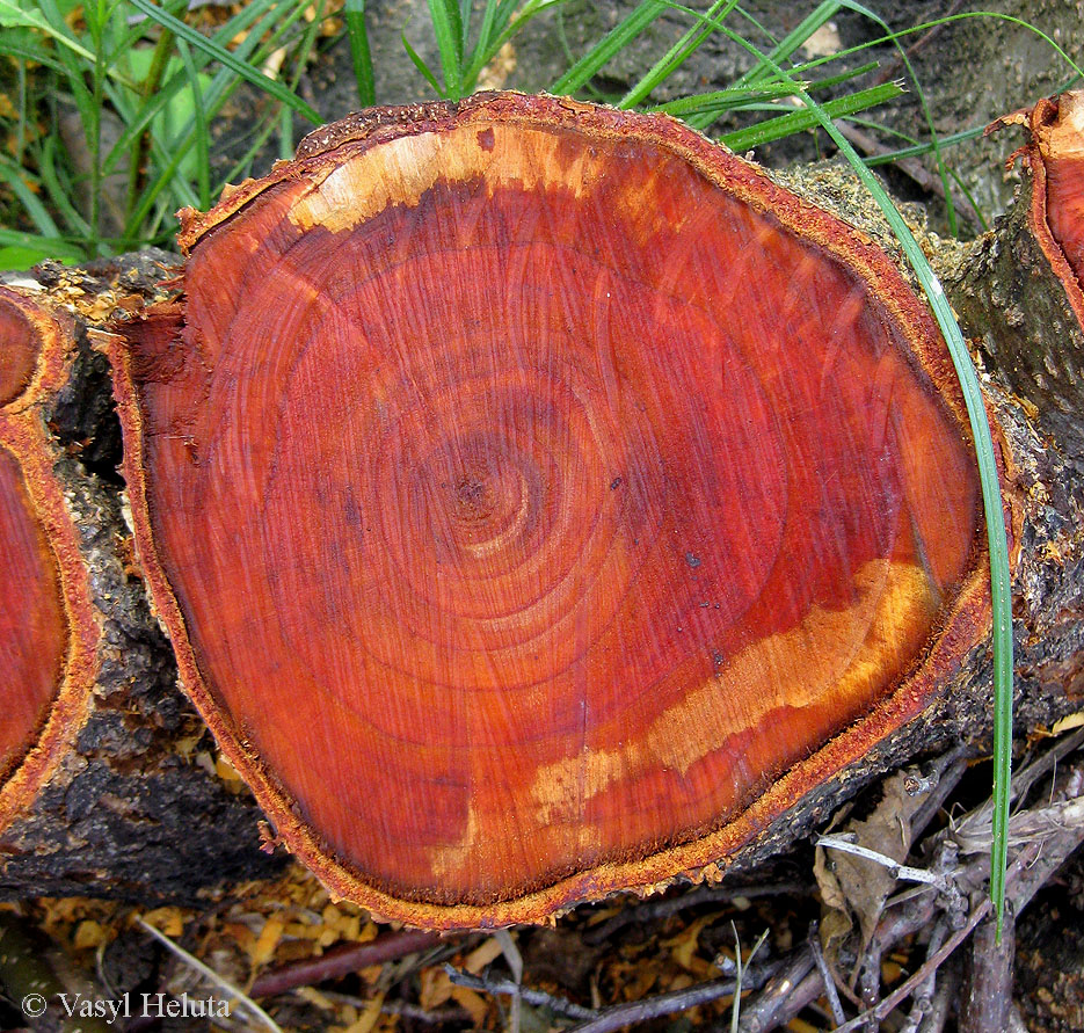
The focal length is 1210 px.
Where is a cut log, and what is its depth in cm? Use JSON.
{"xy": [542, 499], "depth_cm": 26.8}
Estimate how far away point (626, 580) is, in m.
0.269
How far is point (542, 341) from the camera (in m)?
0.268
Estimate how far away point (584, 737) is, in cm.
26.9
